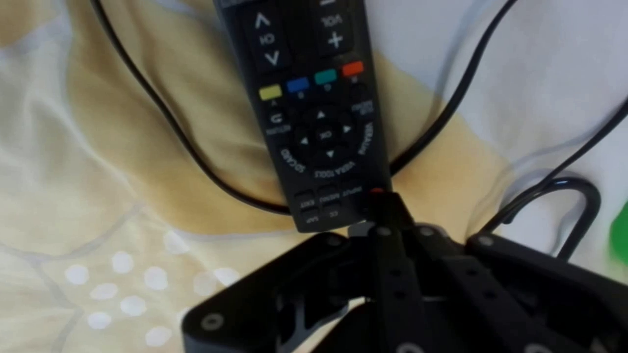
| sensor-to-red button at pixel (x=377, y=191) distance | 0.164 m. |
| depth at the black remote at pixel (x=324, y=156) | 0.151 m. |
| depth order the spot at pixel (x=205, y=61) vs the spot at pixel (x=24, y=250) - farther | The spot at pixel (x=24, y=250). |
